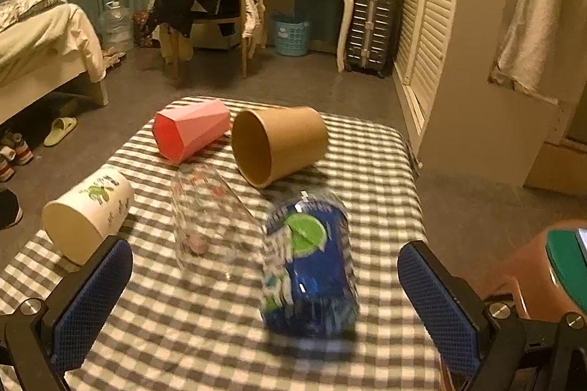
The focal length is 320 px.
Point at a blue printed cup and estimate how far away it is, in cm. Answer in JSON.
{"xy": [310, 265], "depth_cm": 19.5}
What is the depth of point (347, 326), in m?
0.21
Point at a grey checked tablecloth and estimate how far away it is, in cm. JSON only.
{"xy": [225, 380], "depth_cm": 17.5}
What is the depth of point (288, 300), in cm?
17.8
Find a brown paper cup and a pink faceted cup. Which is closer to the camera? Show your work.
Brown paper cup: at (277, 144), depth ≈ 32.0 cm
Pink faceted cup: at (189, 128), depth ≈ 37.3 cm
Comparison: 32.0 < 37.3
Closer to the camera: brown paper cup
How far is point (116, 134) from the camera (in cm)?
138.9
